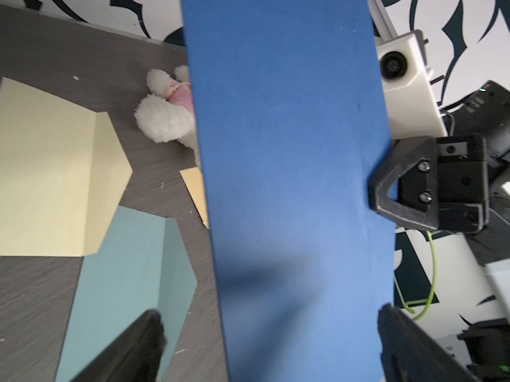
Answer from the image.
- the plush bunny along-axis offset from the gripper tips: 0.36 metres
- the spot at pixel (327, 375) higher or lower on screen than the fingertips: lower
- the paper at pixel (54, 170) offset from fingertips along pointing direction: 0.25 metres
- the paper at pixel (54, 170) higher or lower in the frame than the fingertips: higher
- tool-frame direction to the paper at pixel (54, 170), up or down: down
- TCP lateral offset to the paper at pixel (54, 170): left 0.28 metres
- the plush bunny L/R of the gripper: left
